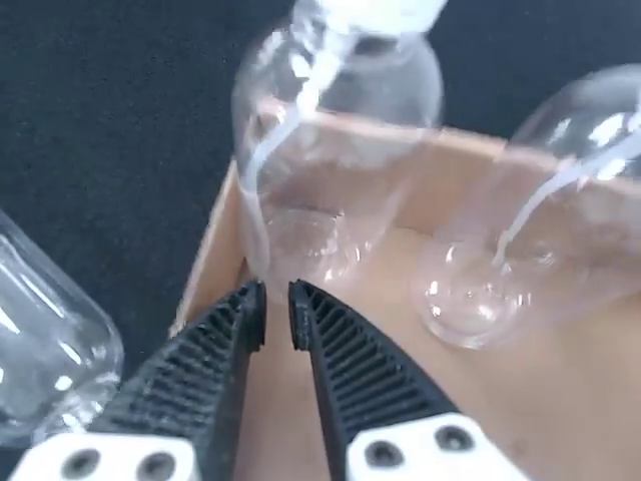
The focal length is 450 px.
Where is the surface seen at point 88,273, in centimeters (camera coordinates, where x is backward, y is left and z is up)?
(-15.6, 7.7, -1.3)

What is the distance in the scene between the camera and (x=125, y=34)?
0.636ft

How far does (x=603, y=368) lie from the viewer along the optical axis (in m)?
0.157

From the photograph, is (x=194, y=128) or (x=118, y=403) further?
(x=194, y=128)

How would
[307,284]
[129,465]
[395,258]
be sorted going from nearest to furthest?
[129,465] → [307,284] → [395,258]

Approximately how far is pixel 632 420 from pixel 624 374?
15mm

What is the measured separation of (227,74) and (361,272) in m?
0.100

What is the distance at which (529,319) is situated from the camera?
161 millimetres

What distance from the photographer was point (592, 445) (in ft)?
0.480

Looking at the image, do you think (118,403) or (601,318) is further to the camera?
(601,318)

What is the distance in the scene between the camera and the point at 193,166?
0.570 feet

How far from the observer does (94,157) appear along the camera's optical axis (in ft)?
0.564

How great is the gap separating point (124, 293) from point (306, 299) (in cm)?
7.1

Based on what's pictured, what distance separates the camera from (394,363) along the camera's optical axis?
9.7cm

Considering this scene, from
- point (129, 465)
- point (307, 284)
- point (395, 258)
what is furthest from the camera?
point (395, 258)

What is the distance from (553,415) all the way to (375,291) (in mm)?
70

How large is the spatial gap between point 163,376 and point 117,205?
9.2 cm

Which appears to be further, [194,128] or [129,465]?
[194,128]

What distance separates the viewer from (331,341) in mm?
106

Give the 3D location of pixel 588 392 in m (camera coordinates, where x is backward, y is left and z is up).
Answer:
(-0.153, -0.092, -0.053)

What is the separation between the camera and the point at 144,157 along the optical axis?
173 mm

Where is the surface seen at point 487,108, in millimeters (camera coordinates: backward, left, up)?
(-196, -74, 54)

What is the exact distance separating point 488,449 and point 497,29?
0.652 ft
